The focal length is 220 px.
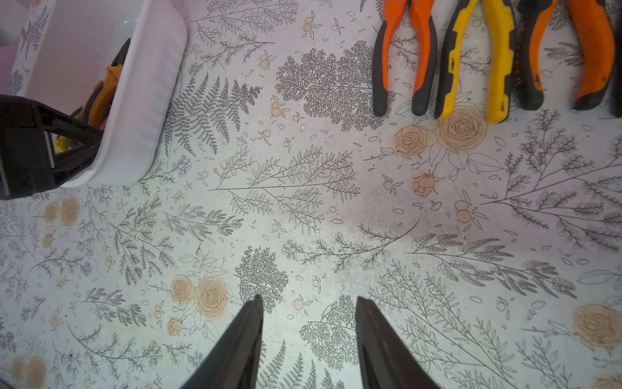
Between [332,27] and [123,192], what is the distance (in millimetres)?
324

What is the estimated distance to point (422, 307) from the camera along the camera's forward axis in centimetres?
18.3

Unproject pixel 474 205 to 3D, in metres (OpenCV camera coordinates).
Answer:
(0.140, 0.012, 0.182)

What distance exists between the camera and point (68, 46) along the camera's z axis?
0.284m

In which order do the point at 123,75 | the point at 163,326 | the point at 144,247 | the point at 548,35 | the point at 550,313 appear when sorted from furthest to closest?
1. the point at 144,247
2. the point at 163,326
3. the point at 123,75
4. the point at 548,35
5. the point at 550,313

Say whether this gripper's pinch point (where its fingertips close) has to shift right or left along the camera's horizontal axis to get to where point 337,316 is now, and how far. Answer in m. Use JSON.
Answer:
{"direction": "right", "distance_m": 0.028}

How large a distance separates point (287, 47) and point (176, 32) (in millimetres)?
134

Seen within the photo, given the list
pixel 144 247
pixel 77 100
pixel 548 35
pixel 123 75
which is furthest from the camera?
pixel 77 100

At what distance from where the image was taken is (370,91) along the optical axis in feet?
0.715

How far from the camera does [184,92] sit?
0.285 meters

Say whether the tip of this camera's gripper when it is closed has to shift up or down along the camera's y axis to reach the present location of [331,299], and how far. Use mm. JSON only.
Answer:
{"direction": "down", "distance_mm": 43}

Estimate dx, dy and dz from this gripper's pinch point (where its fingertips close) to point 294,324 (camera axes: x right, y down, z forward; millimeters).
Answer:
(-12, 69, 114)

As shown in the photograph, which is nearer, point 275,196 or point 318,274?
point 318,274

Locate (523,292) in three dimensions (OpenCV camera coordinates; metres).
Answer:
(0.165, 0.072, 0.166)

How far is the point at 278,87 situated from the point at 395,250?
0.656ft

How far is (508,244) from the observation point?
0.566 ft

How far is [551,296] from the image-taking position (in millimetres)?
162

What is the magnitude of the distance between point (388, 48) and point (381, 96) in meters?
0.045

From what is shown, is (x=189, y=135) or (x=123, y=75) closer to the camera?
(x=123, y=75)

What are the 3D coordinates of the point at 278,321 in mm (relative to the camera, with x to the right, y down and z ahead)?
(-28, 119, 214)

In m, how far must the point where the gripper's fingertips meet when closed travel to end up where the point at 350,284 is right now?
0.116

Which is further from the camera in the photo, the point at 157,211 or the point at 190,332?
the point at 157,211

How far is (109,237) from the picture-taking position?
0.944 ft

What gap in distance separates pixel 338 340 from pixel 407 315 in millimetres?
64

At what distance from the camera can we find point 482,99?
190mm

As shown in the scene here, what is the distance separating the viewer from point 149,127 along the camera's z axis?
0.256m

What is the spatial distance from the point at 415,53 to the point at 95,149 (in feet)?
1.068
